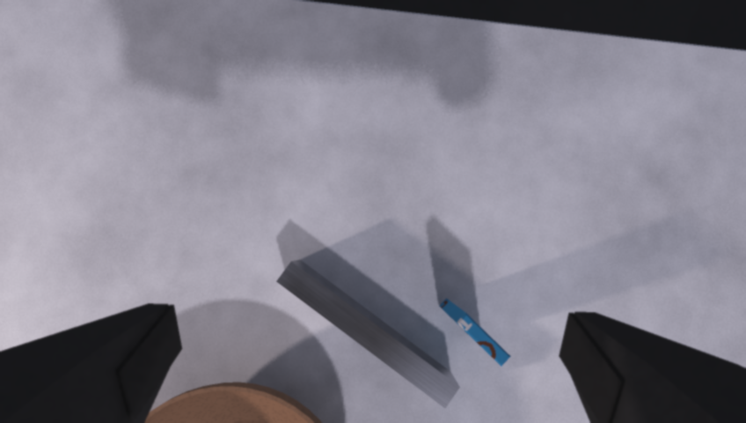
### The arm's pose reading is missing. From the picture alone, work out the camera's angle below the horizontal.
Roughly 85°

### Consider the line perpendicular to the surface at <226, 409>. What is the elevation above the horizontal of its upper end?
Roughly 54°

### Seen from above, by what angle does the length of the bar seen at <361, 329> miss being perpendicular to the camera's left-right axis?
Roughly 50°

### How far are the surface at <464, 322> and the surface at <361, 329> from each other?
Roughly 53 millimetres

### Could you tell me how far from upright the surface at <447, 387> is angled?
Roughly 90°

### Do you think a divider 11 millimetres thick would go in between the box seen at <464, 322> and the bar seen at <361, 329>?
Yes

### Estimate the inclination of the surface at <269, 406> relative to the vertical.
Roughly 52°

